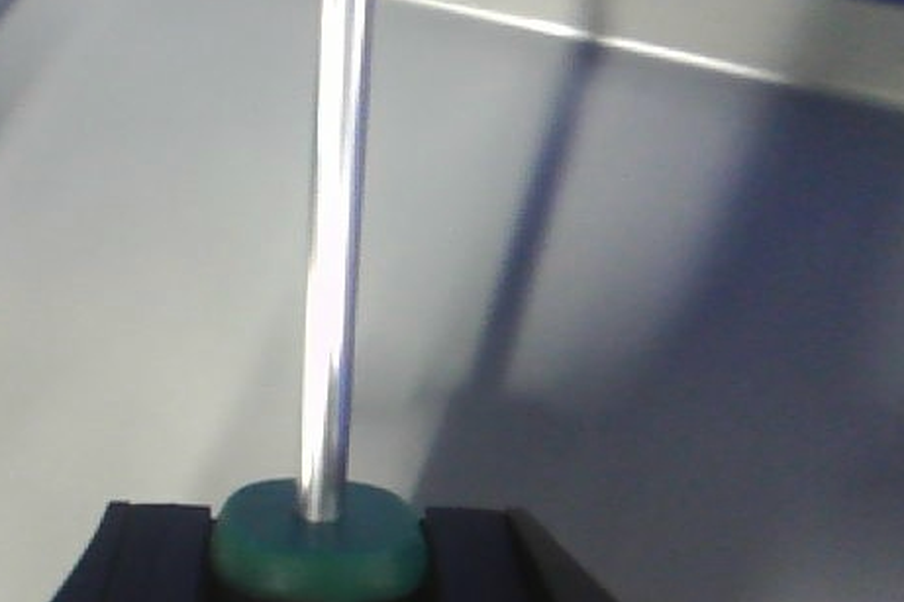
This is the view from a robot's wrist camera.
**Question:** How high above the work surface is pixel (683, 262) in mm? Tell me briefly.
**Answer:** Measured up from the work surface, pixel (683, 262) is at 0 millimetres.

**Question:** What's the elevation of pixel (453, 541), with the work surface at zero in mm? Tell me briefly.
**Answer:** Pixel (453, 541) is 67 millimetres above the work surface.

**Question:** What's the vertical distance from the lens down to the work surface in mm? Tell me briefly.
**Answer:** The lens's height over the work surface is 181 millimetres.

